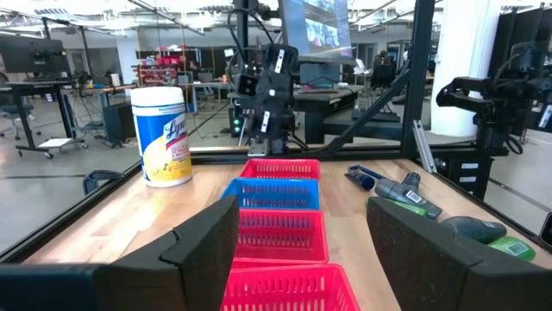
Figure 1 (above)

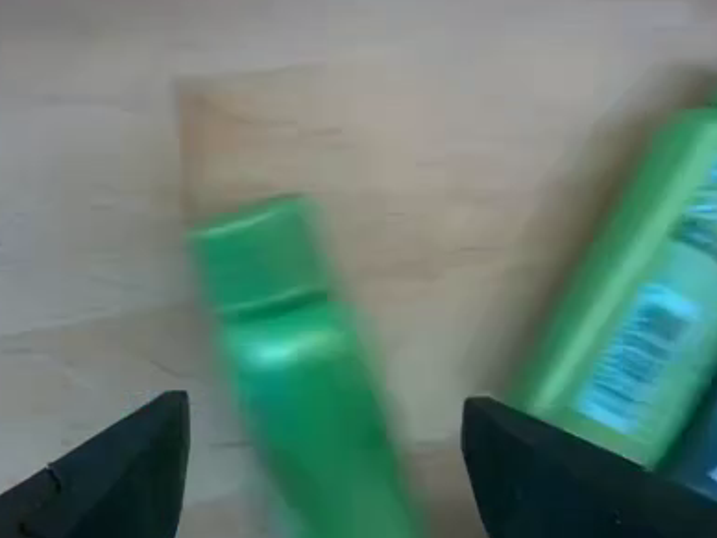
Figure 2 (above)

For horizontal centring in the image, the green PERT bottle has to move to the left.
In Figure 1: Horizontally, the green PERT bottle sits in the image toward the right.
